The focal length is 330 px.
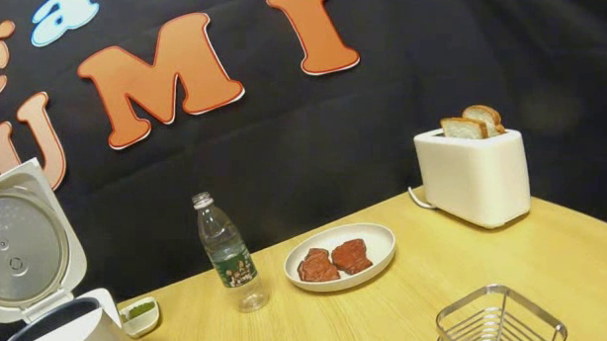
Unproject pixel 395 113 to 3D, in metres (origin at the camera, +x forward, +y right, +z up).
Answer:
(0.792, 0.242, 0.177)

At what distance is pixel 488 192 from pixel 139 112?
0.72 m

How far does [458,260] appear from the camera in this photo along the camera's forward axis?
1.404 feet

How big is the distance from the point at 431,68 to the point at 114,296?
44.78 inches

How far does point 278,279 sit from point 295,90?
18.95 inches

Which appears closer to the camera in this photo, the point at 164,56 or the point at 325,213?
the point at 164,56

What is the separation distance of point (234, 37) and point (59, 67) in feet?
1.48

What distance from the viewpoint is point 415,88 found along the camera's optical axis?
31.26 inches

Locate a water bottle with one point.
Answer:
(226, 251)

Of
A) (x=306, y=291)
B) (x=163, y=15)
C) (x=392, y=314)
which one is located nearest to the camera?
(x=392, y=314)

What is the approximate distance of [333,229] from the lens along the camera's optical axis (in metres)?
0.63

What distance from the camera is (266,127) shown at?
0.73 meters

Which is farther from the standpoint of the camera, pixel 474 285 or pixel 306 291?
pixel 306 291

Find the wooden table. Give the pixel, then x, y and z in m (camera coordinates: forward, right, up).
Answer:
(404, 330), at (0.318, 0.130, -0.205)

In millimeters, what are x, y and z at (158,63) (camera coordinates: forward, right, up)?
(652, -318, 304)

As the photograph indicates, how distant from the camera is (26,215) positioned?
0.30 m

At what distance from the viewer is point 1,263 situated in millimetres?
264

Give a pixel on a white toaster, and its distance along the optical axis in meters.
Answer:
(474,167), 0.448 meters

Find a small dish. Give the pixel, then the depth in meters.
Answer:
[136, 315], 0.529 meters

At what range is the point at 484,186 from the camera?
1.451 feet

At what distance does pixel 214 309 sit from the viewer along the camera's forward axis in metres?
0.50
